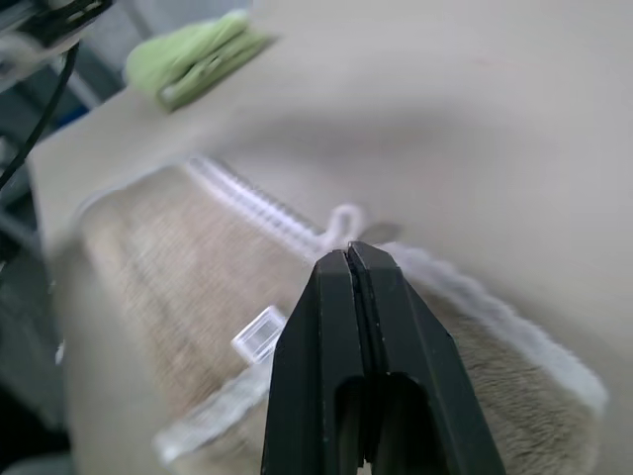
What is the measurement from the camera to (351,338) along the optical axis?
62 mm

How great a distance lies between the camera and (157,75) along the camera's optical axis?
0.481 m

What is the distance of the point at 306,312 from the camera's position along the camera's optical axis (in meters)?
0.071

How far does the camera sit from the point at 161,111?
517 mm

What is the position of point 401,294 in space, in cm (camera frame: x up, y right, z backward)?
(-1.0, 1.6, -6.9)

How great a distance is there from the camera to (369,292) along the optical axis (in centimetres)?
7.1

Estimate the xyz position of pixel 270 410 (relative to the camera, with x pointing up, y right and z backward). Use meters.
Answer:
(-0.025, -0.006, -0.057)

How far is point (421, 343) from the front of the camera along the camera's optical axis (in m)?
0.061

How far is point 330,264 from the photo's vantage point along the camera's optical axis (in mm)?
80

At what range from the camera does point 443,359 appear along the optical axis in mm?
61

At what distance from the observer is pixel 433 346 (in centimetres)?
6.2
